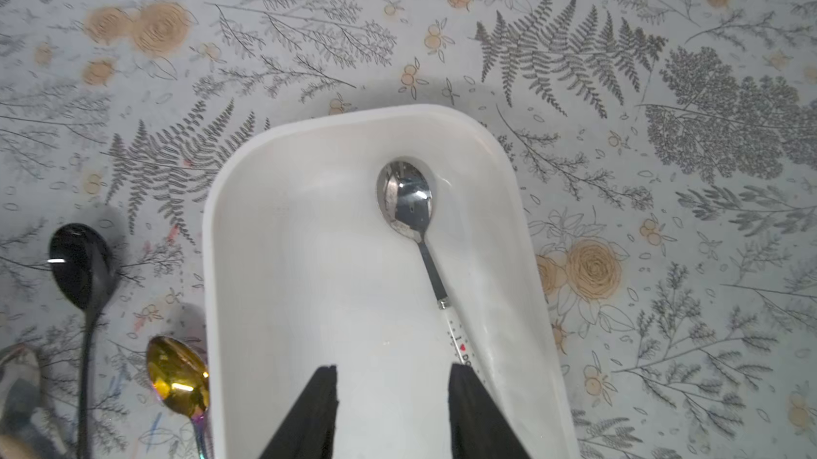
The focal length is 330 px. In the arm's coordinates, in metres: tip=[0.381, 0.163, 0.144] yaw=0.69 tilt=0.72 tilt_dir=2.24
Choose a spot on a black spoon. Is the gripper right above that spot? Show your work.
Black spoon: pixel (79, 250)
Going straight down, the gripper lands at: (391, 331)
Error right in the picture ~ -0.191 m
Error up in the picture ~ 0.045 m
Picture right, in the arm's axes = (cos(yaw), sin(yaw)) = (cos(0.69), sin(0.69)) = (0.771, 0.637)
Picture up, in the arm's axes = (-sin(yaw), cos(yaw)) = (-0.637, 0.771)
Move = error right * picture right + error up * picture up = -0.191 * (0.771, 0.637) + 0.045 * (-0.637, 0.771) = (-0.176, -0.087) m
Target = tip + move = (0.381, 0.163) + (-0.176, -0.087) = (0.205, 0.076) m
Distance to move = sqrt((-0.176)**2 + (-0.087)**2) = 0.196 m
Lined up (within 0.02 m)? 0.196 >= 0.02, so no
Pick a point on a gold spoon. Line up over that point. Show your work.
Gold spoon: pixel (179, 375)
Going straight down, the gripper lands at: (391, 331)
Error right in the picture ~ -0.126 m
Error up in the picture ~ -0.022 m
Picture right, in the arm's axes = (cos(yaw), sin(yaw)) = (cos(0.69), sin(0.69)) = (0.771, 0.637)
Picture up, in the arm's axes = (-sin(yaw), cos(yaw)) = (-0.637, 0.771)
Move = error right * picture right + error up * picture up = -0.126 * (0.771, 0.637) + (-0.022) * (-0.637, 0.771) = (-0.083, -0.097) m
Target = tip + move = (0.381, 0.163) + (-0.083, -0.097) = (0.298, 0.066) m
Distance to move = sqrt((-0.083)**2 + (-0.097)**2) = 0.128 m
Lined up to begin with (within 0.02 m)? 0.128 >= 0.02, so no
